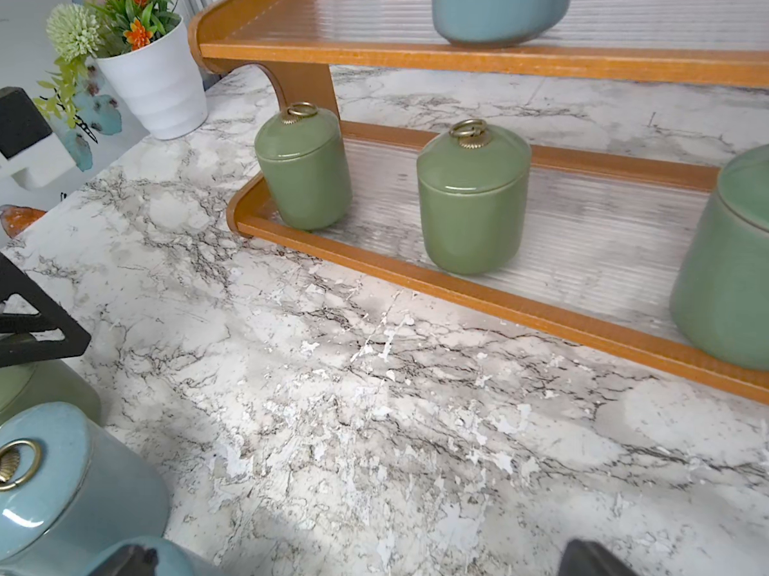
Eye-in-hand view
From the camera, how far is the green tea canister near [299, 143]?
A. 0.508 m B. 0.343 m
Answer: B
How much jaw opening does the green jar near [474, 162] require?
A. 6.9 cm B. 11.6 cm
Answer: A
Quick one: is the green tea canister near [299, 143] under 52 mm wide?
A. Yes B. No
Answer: B
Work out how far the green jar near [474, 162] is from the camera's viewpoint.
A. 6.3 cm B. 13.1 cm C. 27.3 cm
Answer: C
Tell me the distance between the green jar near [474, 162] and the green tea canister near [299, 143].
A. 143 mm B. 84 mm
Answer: A
